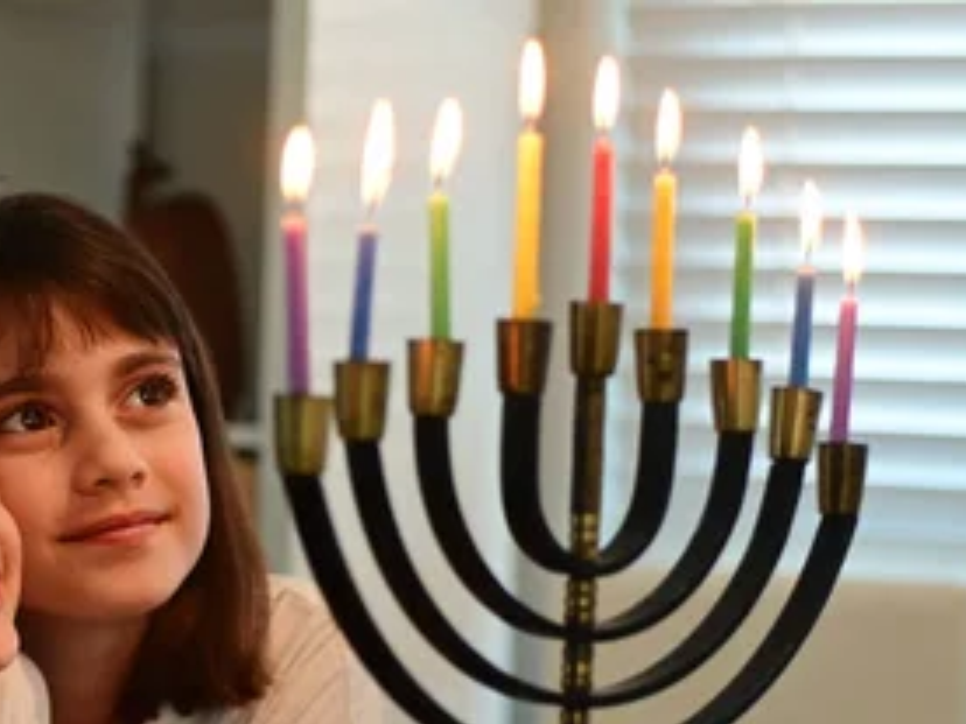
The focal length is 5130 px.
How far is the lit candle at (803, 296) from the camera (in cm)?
217.2
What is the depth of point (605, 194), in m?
2.08
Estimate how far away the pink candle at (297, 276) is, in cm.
205.2
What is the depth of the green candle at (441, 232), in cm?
204.3
